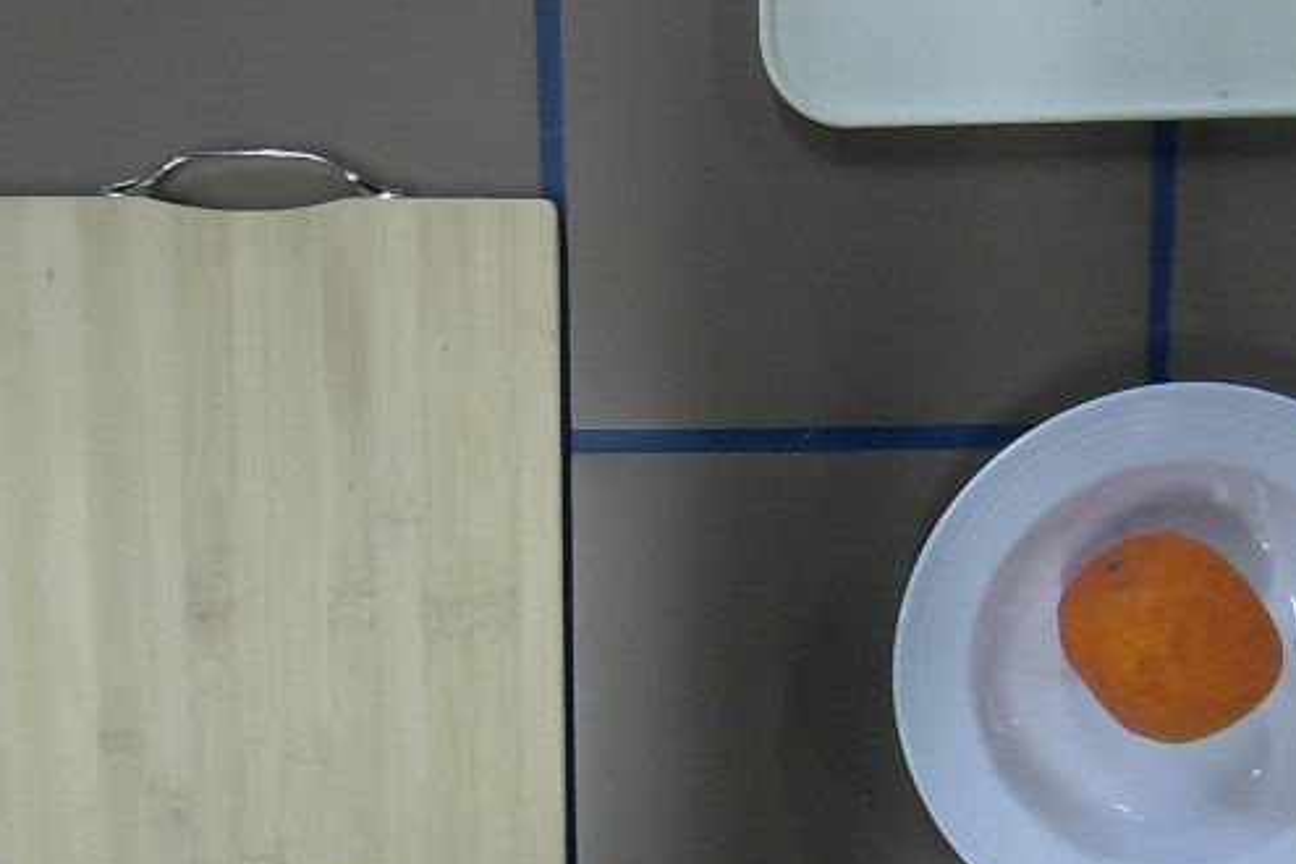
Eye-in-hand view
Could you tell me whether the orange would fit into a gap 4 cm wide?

No

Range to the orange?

About 42.9 cm

